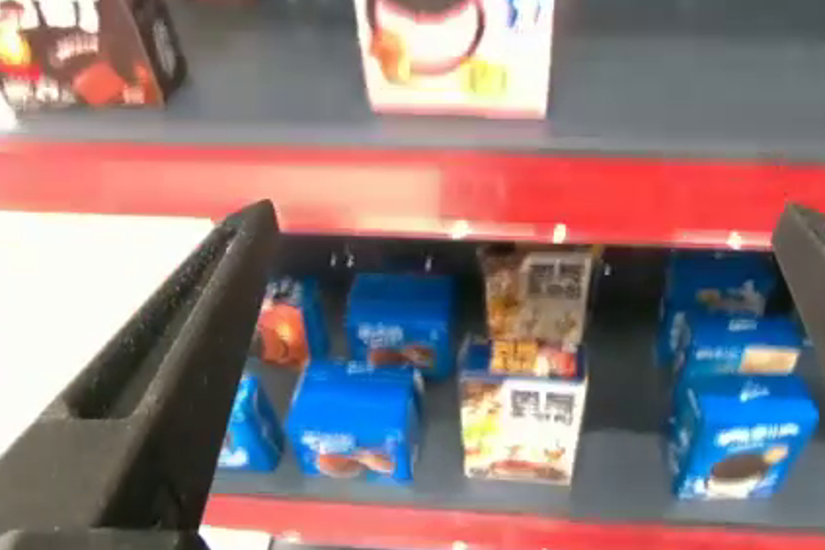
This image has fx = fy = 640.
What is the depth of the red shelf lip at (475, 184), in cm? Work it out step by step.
Real span ~ 4.3 cm
Edges: (474, 237), (477, 151)
Apparent span = sqrt((477 - 474)**2 + (237 - 151)**2) = 86 px
Distance = focal length * real span / apparent span = 640 * 4.3 / 86 = 32.0 cm
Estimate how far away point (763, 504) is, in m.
0.582
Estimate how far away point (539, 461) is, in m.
0.577
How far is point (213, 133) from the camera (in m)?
0.325
